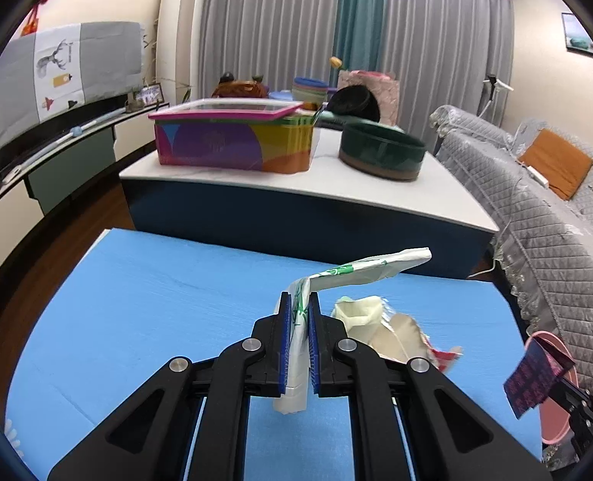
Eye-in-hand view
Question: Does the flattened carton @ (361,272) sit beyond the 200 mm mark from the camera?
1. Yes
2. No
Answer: 2

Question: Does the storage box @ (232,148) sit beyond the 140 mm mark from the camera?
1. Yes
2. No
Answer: 1

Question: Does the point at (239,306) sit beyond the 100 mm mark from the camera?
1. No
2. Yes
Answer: 2

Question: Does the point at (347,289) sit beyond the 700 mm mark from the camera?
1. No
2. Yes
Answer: 1

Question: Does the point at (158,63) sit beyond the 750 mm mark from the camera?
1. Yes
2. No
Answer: 1

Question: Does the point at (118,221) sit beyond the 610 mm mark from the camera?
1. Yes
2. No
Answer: 1

